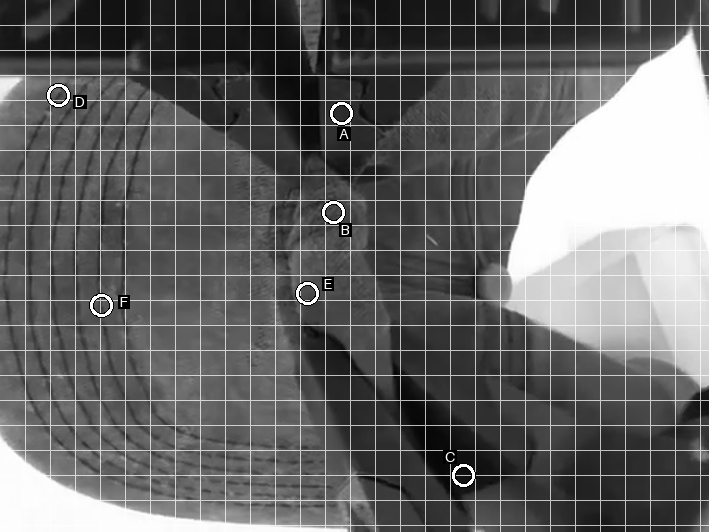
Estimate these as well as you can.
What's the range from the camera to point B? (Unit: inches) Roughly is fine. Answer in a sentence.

It's roughly 4 inches from the lens.

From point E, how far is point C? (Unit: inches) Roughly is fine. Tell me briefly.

Somewhere around 2 inches.

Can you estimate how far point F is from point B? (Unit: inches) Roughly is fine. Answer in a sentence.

My estimate is 2 inches.

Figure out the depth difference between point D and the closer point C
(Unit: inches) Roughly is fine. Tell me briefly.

By about 1 inch.

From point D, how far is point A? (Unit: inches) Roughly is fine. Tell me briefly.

Roughly 4 inches in a straight line.

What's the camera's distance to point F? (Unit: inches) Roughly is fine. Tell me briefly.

4 inches from the camera.

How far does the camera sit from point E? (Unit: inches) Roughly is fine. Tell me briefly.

Approximately 4 inches.

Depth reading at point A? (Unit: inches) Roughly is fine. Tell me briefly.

Looks like 3 inches.

